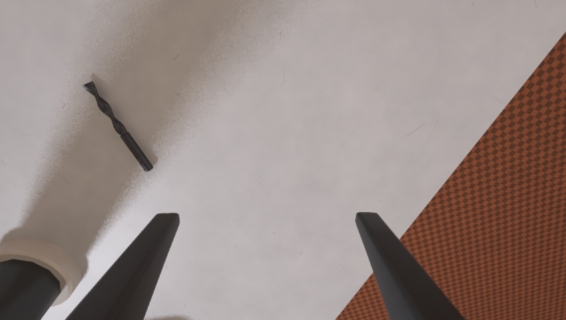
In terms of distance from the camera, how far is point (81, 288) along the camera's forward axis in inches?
13.70

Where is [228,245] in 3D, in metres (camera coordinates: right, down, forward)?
(-0.062, 0.097, 0.327)

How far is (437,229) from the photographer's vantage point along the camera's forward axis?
1519 mm

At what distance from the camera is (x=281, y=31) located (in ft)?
0.752

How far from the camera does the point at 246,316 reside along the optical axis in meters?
0.384

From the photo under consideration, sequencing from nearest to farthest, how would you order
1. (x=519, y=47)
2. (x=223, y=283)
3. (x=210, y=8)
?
(x=210, y=8) < (x=519, y=47) < (x=223, y=283)

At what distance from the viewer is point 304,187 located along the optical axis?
11.65 inches

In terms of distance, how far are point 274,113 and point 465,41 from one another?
16.9 cm

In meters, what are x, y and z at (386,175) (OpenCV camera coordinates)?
(0.105, 0.016, 0.294)

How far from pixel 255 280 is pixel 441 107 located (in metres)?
0.280

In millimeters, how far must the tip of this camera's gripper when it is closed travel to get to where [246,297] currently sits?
318

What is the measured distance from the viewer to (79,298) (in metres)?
0.356

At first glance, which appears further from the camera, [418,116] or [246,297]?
[246,297]

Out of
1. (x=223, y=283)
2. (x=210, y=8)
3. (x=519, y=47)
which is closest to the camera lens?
(x=210, y=8)

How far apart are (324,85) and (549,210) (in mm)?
1862

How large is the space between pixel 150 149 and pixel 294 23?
0.559ft

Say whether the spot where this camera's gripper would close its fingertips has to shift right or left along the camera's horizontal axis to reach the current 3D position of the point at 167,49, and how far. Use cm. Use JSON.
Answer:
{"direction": "left", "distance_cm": 8.8}

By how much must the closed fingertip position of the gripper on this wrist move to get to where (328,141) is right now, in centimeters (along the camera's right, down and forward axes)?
(4.7, -3.7, 18.1)

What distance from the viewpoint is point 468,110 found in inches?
10.46

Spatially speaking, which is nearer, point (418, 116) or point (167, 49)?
point (167, 49)

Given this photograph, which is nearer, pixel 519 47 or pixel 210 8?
pixel 210 8

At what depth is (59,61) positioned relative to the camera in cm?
23.2

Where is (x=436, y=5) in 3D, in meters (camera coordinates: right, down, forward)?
(0.120, -0.121, 0.226)

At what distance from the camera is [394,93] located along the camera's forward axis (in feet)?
0.838

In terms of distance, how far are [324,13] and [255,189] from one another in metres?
0.172

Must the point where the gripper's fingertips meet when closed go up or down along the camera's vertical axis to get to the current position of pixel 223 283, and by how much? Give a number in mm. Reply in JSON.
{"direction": "down", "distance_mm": 134}

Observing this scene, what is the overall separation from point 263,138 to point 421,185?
0.173 meters
